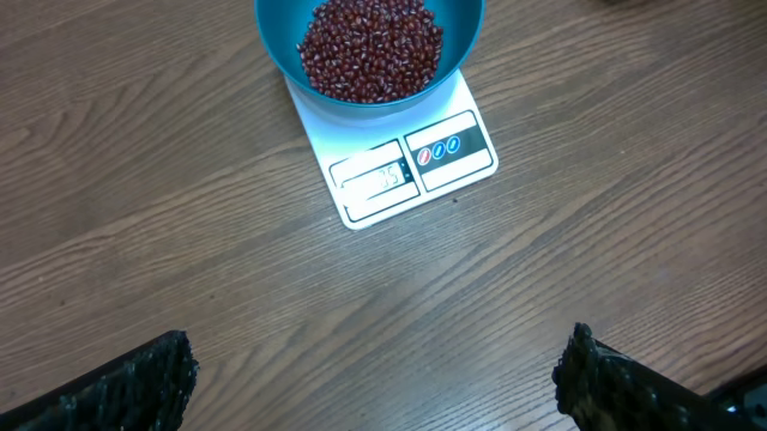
The approach depth from the fingertips to the white scale at pixel column 398, row 159 is about 26.8 cm.
Looking through the wrist camera, the vertical separation between the gripper's forward line and the bowl at pixel column 276, row 24 is 7.4 cm up.
The side-to-side move that centers the gripper on the bowl at pixel column 276, row 24 is 8.5 cm left.
Ignoring sideways offset, the bowl at pixel column 276, row 24 is ahead of the fingertips along the gripper's axis by 26.7 cm.
Relative to the gripper, the white scale at pixel column 398, row 159 is on the right.
